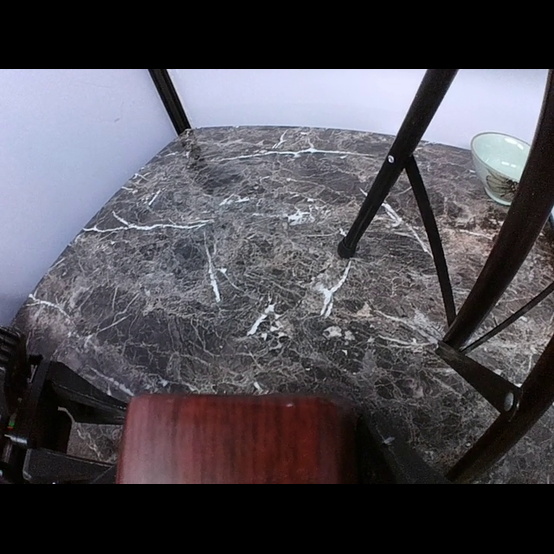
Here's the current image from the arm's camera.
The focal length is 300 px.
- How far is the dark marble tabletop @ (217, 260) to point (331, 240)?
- Approximately 5.2 inches
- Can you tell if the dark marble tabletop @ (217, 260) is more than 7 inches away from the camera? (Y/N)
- Y
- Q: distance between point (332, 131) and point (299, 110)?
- Approximately 3.7 inches
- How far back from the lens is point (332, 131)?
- Approximately 18.7 inches
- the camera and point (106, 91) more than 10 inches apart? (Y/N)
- Y
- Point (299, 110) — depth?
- Approximately 20.2 inches
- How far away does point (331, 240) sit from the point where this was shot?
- Approximately 12.8 inches
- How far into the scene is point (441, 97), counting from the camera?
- Approximately 4.1 inches
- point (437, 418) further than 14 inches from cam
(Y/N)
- N
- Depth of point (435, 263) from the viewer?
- Approximately 7.4 inches
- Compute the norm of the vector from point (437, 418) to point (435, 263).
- Approximately 4.8 inches
